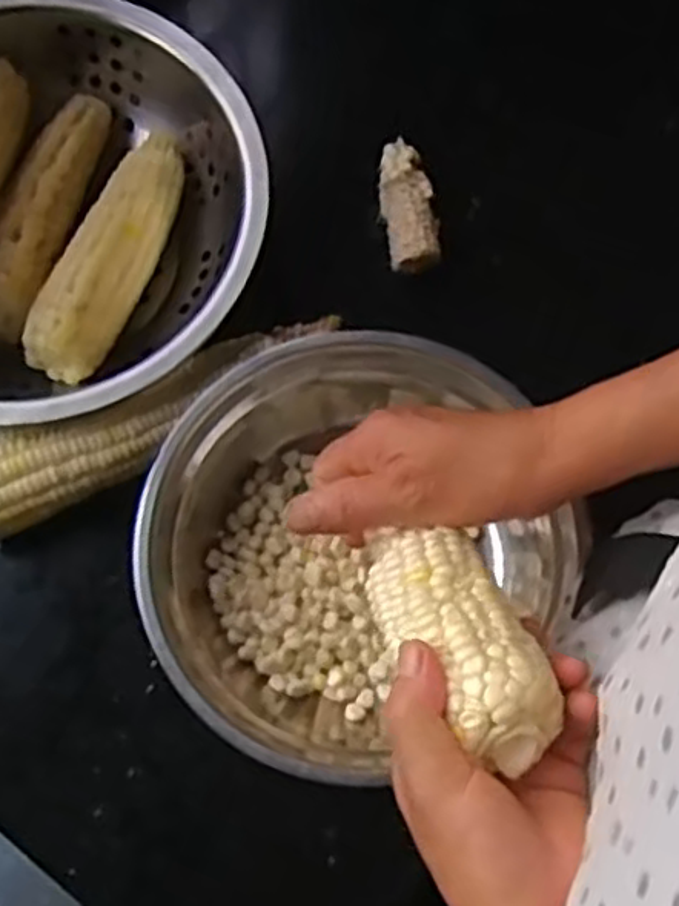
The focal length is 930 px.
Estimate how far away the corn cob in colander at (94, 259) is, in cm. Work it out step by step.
Opposite edges: (178, 140), (42, 371)
Actual span ≈ 15.8 cm
Span in the image = √((178 - 42)² + (371 - 140)²) = 268 px
Distance from the camera = focal length · actual span / span in the image = 930 · 15.8 / 268 = 54.8 cm
